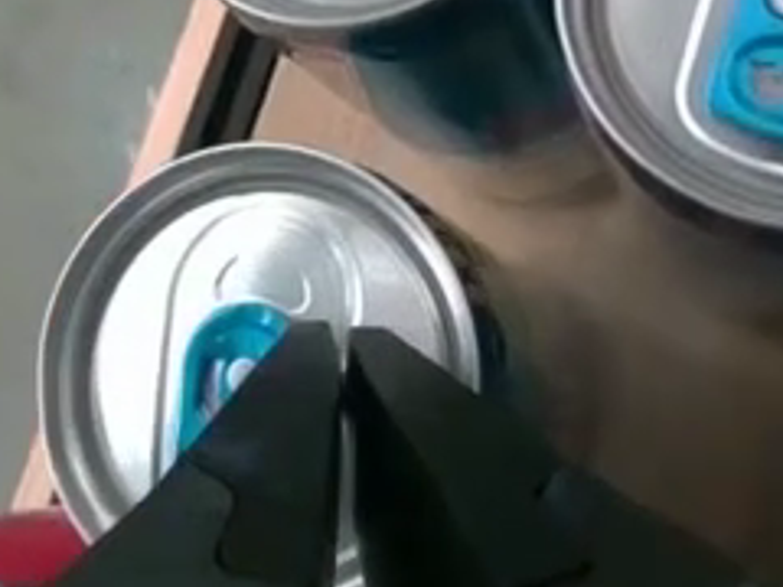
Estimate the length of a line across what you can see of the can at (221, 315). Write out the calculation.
True size ≈ 4.8 cm
Edges: (41, 387), (444, 227)
Size in the image = sqrt((444 - 41)^2 + (387 - 227)^2) = 434 px
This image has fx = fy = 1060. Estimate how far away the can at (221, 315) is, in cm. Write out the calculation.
Depth = focal length * true size / size in the image = 1060 * 4.8 / 434 = 11.7 cm
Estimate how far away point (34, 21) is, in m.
1.40
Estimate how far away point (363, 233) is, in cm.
11.2
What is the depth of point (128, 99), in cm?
131.9
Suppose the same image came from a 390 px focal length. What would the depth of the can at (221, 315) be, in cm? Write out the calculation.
Depth = focal length * true size / size in the image = 390 * 4.8 / 434 = 4.3 cm
